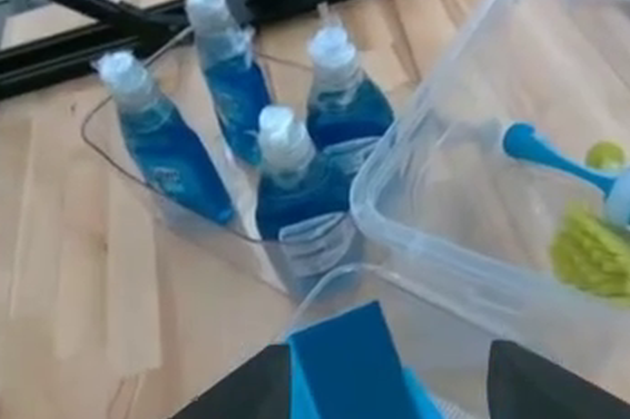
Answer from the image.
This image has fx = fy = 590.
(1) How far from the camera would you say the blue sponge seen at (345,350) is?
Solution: 35.2 centimeters
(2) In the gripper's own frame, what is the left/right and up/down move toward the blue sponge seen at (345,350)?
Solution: 0.6 centimeters left, then 11.5 centimeters down
